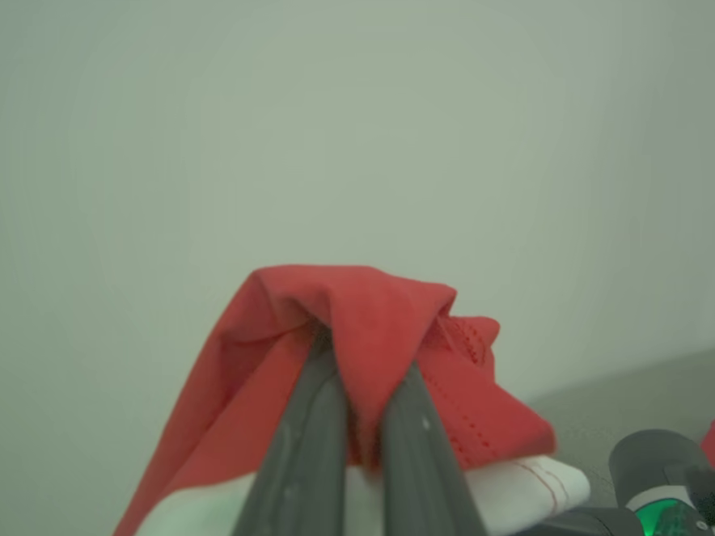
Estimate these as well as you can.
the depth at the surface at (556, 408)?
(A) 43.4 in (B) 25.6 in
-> (B)
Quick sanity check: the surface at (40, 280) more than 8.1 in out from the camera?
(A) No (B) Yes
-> (B)
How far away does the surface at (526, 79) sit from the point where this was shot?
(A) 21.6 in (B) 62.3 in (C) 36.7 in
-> (A)
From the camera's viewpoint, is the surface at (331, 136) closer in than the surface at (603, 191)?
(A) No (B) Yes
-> (B)
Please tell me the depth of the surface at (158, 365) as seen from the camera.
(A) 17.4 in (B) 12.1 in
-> (A)
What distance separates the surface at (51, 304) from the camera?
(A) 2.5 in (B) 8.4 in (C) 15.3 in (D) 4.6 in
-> (C)
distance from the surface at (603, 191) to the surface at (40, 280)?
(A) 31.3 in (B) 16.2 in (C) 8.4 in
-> (A)
